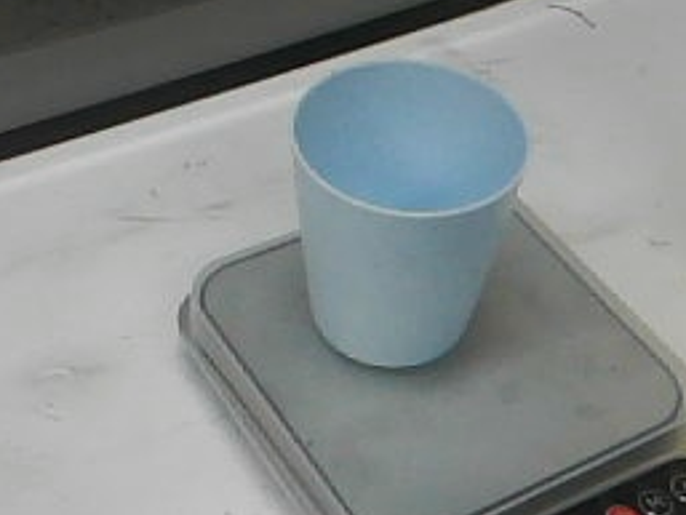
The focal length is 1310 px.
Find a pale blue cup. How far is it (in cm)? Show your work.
Pixel: (409, 150)
Edges: (411, 62), (411, 364)
Apparent size = 364 - 62 = 302 px
True size: about 9.9 cm
Depth = focal length * true size / apparent size = 1310 * 9.9 / 302 = 42.9 cm
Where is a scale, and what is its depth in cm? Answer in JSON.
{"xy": [516, 492], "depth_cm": 42.7}
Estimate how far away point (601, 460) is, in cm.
43.8
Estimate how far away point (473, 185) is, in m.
0.432
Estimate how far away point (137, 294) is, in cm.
52.4
